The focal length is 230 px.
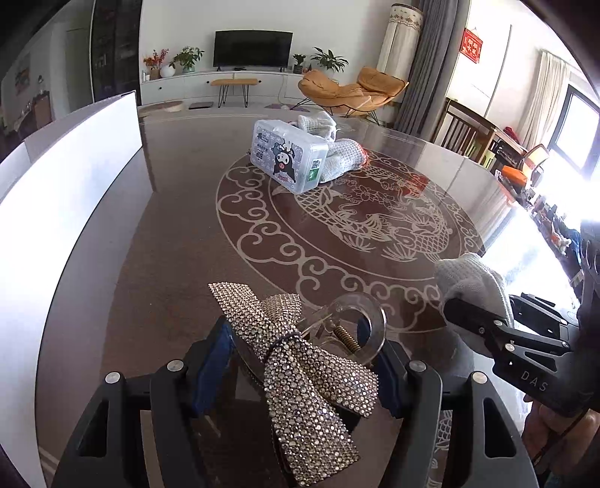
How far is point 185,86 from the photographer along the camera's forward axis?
1867 mm

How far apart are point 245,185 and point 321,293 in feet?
0.48

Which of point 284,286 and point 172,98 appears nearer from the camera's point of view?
point 284,286

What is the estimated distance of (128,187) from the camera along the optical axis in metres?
0.22

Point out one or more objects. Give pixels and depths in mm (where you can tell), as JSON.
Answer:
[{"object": "glove", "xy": [469, 285], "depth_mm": 131}, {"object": "tall white container wall", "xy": [56, 210]}, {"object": "rhinestone bow hair clip", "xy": [300, 375], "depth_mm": 71}, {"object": "round glass-topped table", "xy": [169, 244]}, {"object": "clear plastic box", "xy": [287, 160]}]

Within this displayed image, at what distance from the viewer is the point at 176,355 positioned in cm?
12.3

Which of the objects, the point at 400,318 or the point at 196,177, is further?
the point at 196,177

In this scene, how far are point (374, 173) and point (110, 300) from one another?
34.8cm

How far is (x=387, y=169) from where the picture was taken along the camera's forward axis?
0.33 m

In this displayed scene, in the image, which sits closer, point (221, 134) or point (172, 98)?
point (221, 134)

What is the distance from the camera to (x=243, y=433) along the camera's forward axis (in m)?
0.10

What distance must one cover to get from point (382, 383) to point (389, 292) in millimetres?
112

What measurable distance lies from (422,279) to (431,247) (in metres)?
0.06

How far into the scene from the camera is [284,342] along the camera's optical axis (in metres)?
0.08

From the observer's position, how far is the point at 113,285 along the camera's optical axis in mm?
142

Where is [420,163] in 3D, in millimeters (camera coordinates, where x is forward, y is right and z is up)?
(387, 257, 196)

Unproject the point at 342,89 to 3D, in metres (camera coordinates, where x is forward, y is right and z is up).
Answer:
(1.540, 0.417, 1.449)

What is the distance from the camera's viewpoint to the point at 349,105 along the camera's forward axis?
4.570ft
